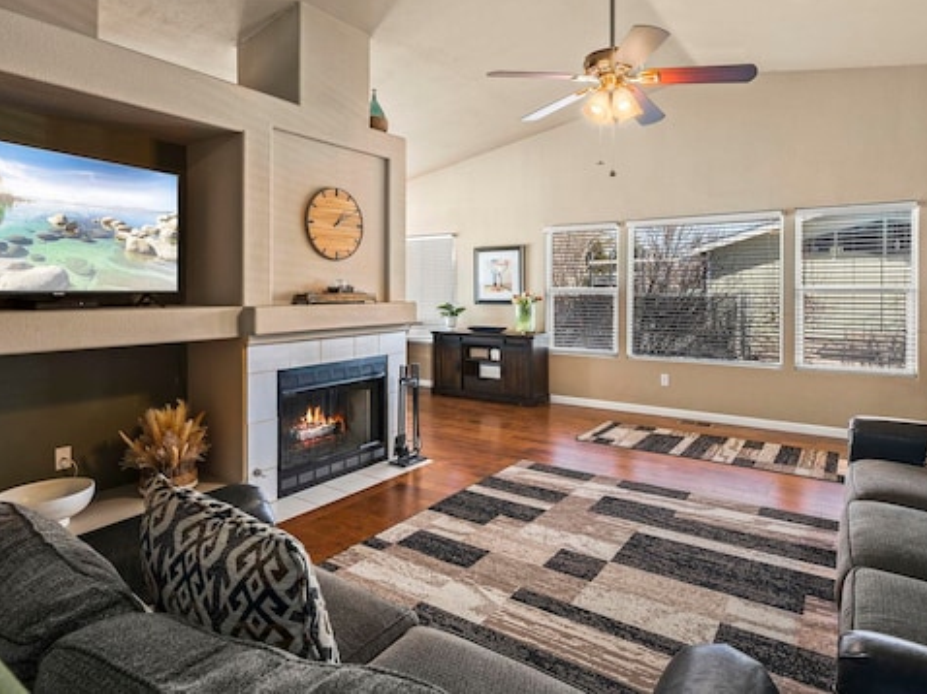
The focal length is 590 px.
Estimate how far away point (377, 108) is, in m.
4.336
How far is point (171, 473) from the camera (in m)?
3.311
